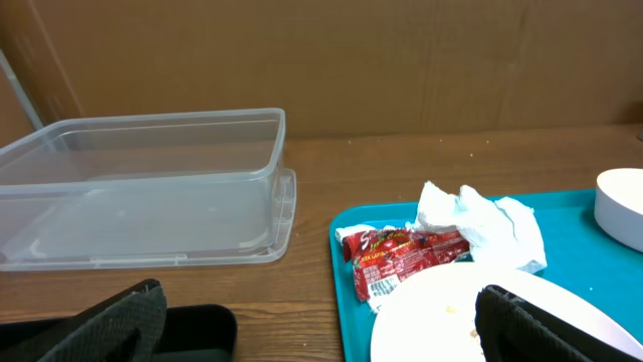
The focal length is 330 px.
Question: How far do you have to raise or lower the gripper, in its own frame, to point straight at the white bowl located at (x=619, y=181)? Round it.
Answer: down 4 in

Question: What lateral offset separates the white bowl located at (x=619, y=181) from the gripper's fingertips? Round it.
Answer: right 13 in

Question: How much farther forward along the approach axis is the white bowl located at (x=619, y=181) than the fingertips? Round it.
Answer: approx. 10 in

